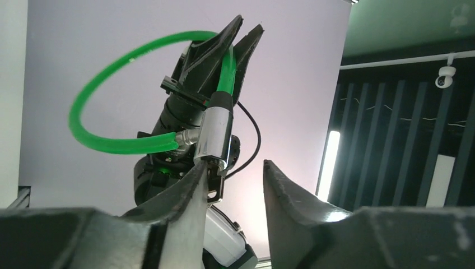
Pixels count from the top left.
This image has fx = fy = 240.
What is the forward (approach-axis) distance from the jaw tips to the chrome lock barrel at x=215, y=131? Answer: 0.6 in
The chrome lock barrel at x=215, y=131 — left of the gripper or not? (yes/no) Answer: yes
